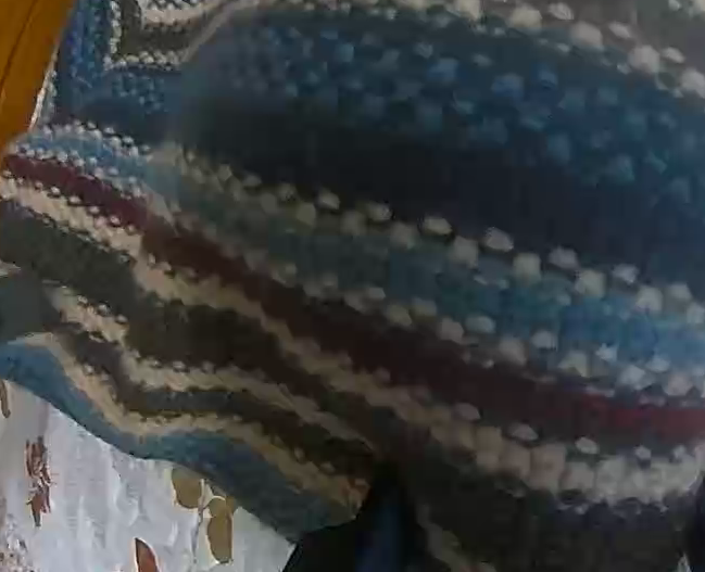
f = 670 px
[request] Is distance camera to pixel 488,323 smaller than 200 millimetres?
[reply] Yes
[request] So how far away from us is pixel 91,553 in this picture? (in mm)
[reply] 317 millimetres
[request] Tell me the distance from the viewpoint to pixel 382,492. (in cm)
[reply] 10.2 centimetres
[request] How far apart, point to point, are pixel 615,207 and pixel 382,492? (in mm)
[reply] 57 millimetres
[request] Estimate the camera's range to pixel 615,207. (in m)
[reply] 0.076 metres
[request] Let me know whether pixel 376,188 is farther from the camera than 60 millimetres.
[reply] Yes
